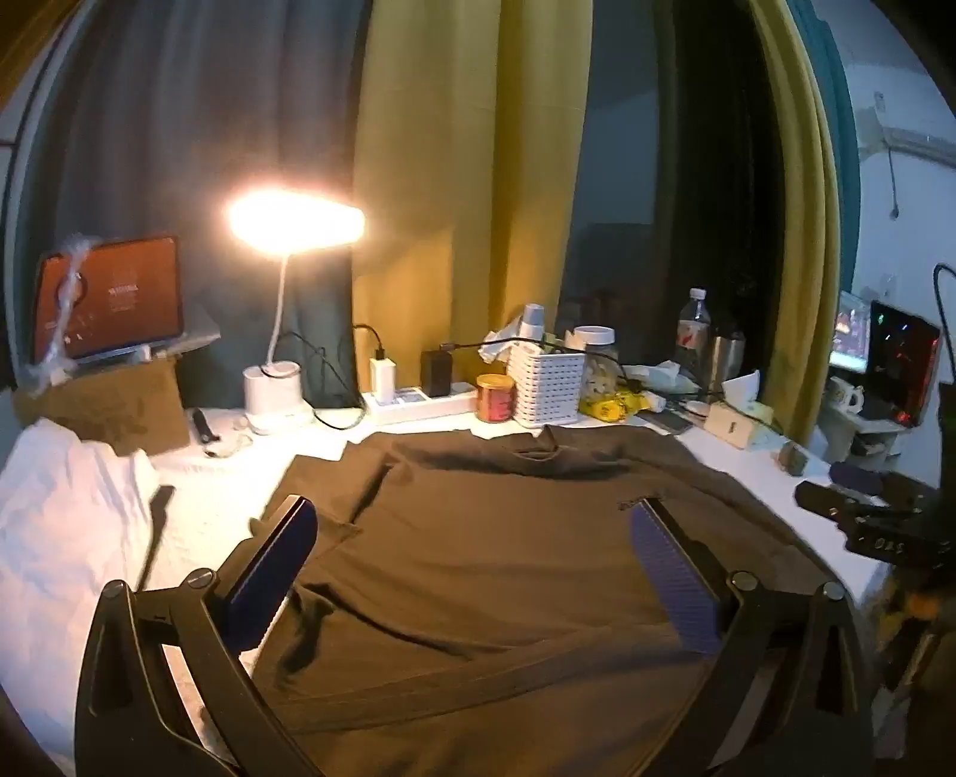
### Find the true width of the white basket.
Around 3.9in, I'd say.

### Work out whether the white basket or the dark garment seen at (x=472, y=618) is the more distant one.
The white basket is the farther one.

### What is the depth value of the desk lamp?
Maybe 12.3in.

